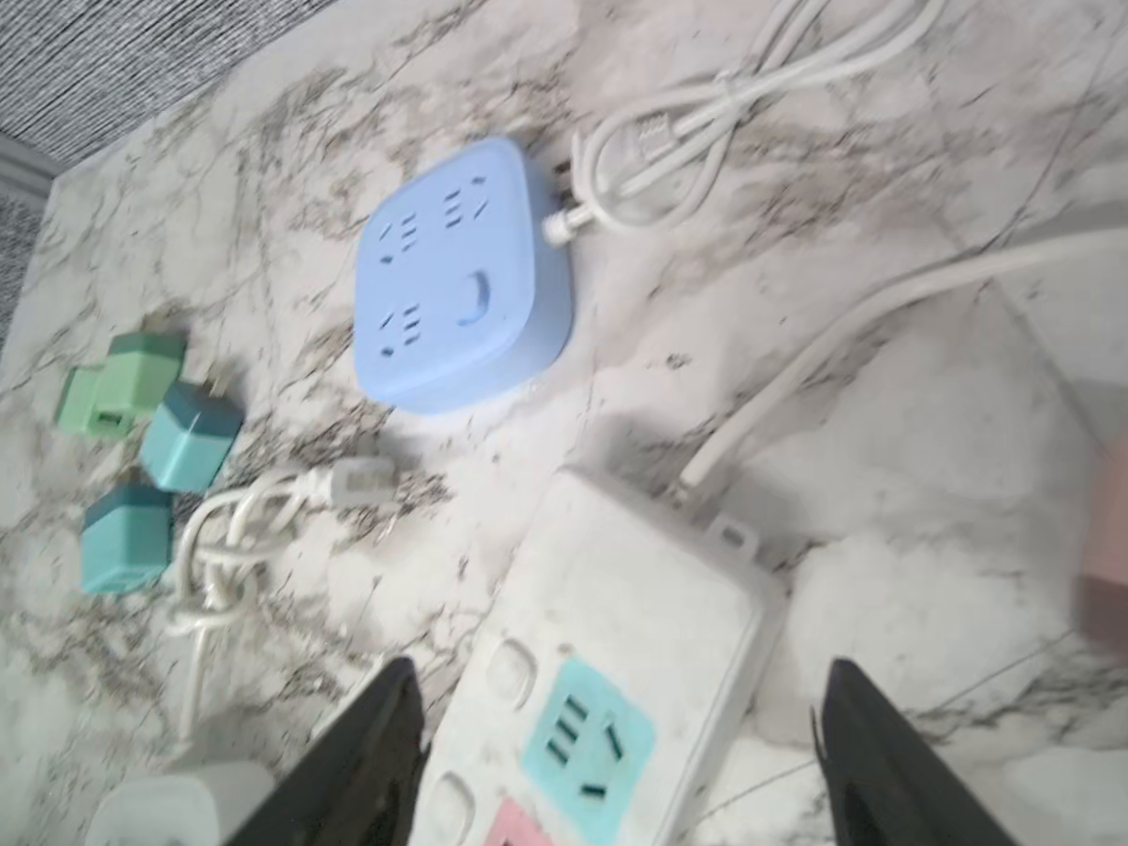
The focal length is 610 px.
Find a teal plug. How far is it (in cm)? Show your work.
Position in the image: (189, 438)
Edge pixels: (151, 421), (225, 459)
Apparent size = √((225 - 151)² + (459 - 421)²) = 83 px
Physical size ≈ 4.7 cm
Depth = focal length · physical size / apparent size = 610 · 4.7 / 83 = 34.5 cm
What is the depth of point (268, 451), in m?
0.34
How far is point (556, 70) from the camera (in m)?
0.30
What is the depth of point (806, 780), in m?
0.17
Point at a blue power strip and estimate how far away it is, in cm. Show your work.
Position in the image: (464, 281)
Edge pixels: (426, 172), (482, 399)
Apparent size = √((482 - 426)² + (399 - 172)²) = 234 px
Physical size ≈ 10.1 cm
Depth = focal length · physical size / apparent size = 610 · 10.1 / 234 = 26.3 cm
